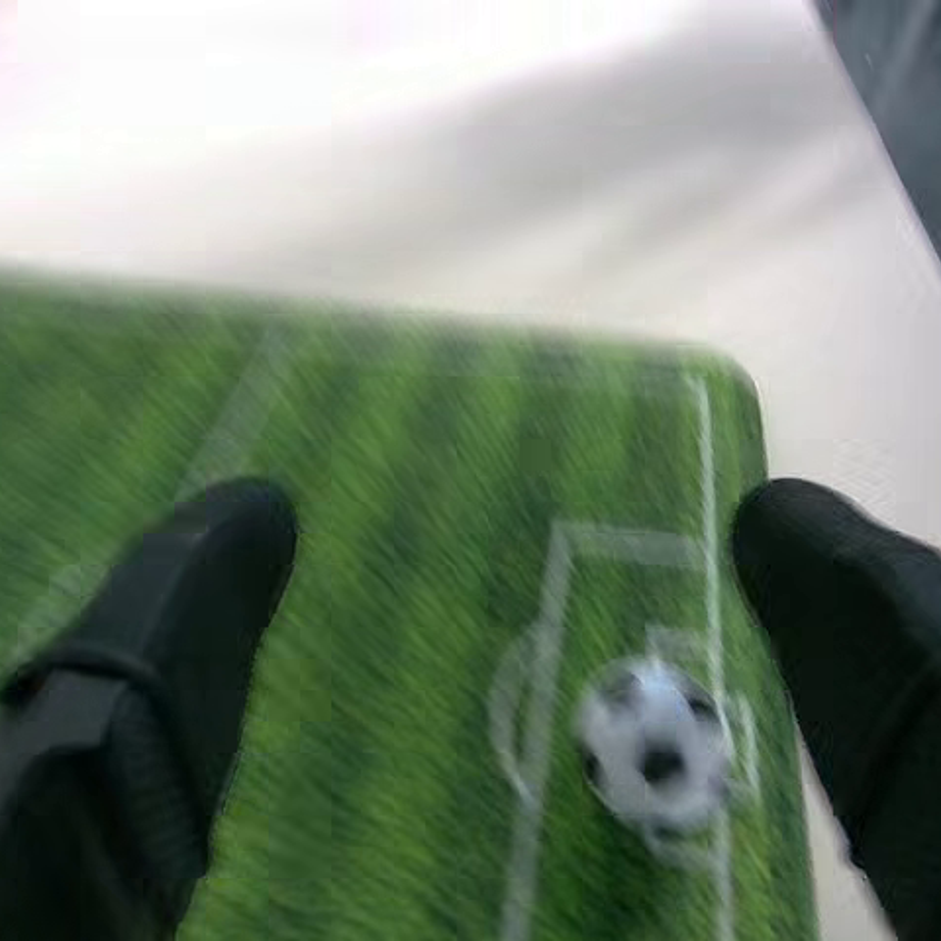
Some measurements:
Could you tell me the width of the soccer ball seen at 655,743?
Options: 3.5 cm | 2.5 cm
=> 2.5 cm
